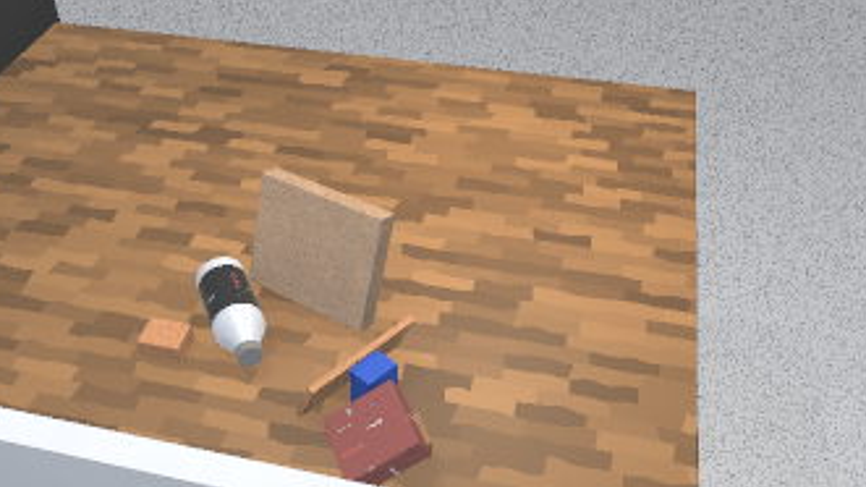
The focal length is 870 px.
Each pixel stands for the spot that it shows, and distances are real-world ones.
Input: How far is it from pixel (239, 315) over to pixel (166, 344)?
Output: 9.5 centimetres
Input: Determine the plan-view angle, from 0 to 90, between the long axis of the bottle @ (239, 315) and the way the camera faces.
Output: 25 degrees
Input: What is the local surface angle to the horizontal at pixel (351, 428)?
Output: 25 degrees
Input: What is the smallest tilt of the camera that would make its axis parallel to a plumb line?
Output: 50 degrees
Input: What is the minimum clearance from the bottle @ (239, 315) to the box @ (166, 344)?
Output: 2.1 centimetres
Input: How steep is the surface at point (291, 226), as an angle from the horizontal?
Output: 70 degrees
